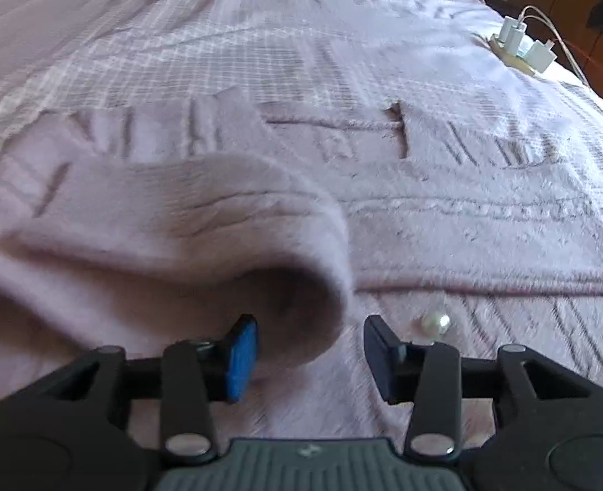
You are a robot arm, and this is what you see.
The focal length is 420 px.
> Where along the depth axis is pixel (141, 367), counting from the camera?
9.3 centimeters
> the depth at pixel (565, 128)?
47.4 centimeters
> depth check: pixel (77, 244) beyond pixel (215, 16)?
No
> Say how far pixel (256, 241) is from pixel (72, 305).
8.5 centimeters
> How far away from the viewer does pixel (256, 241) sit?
16.7 centimeters
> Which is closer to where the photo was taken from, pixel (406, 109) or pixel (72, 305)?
Pixel (72, 305)
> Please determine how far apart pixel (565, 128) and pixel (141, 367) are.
58.3 centimeters
